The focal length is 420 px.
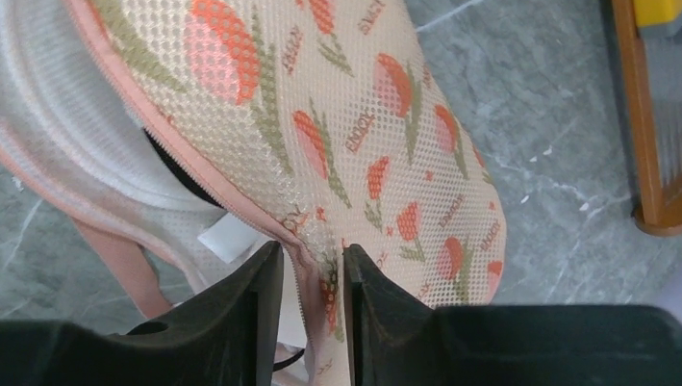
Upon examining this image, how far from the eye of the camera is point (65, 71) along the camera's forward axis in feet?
0.51

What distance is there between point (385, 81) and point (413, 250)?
8.7cm

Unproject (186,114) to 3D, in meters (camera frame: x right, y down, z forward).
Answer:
(-0.046, -0.023, 0.122)

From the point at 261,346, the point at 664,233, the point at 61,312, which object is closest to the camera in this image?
the point at 261,346

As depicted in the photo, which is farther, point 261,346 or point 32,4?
point 32,4

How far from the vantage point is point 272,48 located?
0.14 meters

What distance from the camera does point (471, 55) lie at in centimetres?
27.3

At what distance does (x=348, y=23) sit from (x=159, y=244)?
0.14m

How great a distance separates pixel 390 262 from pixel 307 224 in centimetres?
7.9

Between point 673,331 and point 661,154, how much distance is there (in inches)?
17.41

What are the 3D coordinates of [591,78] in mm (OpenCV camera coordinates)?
(192, -88, 325)

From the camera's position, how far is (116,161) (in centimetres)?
17.3

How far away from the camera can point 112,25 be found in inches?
4.47

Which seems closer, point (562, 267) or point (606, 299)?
point (562, 267)

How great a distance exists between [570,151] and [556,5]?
0.11 metres

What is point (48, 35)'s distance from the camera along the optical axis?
15.2cm

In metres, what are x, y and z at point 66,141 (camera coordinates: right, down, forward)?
(-0.106, -0.020, 0.157)

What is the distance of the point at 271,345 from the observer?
0.12m

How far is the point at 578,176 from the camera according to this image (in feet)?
1.16

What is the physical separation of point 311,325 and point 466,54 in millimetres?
207

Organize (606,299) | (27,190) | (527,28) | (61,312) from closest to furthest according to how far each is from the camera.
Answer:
(27,190)
(61,312)
(527,28)
(606,299)

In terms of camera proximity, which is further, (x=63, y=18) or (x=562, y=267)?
(x=562, y=267)

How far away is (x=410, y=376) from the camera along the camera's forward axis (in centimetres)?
4.5
